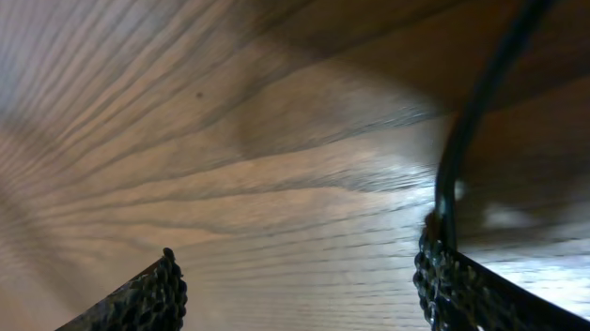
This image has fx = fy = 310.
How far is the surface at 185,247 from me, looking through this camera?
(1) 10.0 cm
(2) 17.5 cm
(2)
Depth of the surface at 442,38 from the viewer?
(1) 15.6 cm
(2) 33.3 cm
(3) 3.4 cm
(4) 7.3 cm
(4)
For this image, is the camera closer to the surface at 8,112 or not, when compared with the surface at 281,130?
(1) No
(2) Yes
(1)
